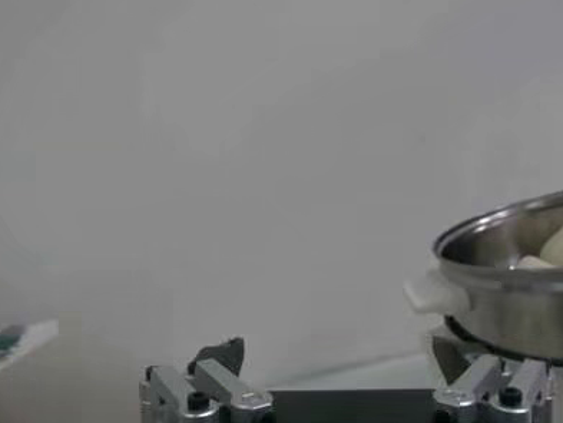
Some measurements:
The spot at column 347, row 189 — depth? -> 70.5cm.
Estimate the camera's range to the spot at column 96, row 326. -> 77.4cm.
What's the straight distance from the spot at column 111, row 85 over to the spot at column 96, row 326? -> 37.7cm.
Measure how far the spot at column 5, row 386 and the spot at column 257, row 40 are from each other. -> 69.6cm.
